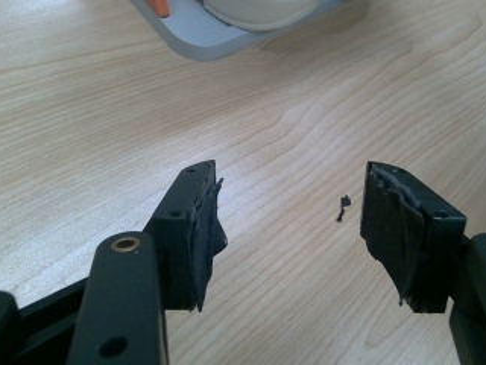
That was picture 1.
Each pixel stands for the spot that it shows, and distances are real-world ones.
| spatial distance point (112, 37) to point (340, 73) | 155mm |
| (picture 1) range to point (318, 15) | 260mm |
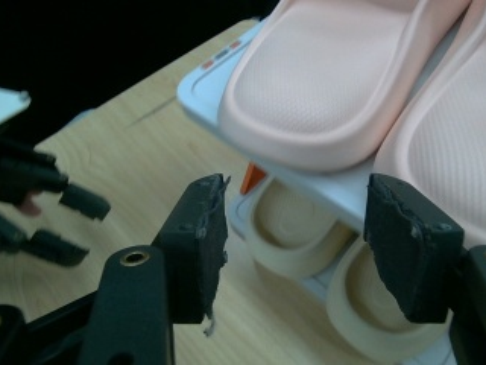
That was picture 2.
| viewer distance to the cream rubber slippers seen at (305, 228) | 282mm |
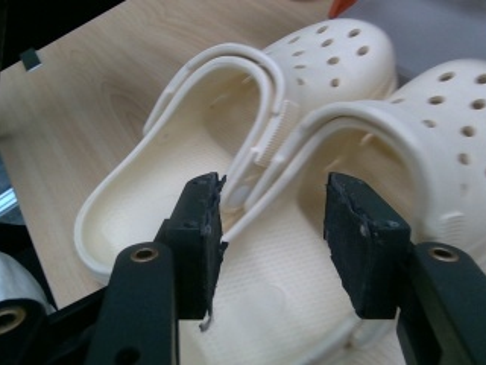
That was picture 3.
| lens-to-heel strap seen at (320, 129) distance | 164mm |
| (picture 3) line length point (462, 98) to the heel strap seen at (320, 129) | 88mm |
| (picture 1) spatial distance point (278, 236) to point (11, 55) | 168mm |
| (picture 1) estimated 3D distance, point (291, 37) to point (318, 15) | 39mm |
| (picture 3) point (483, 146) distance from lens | 165mm |
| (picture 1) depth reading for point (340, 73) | 240mm |
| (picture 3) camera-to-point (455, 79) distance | 190mm |
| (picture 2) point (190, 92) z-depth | 220mm |
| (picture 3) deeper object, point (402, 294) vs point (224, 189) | point (224, 189) |
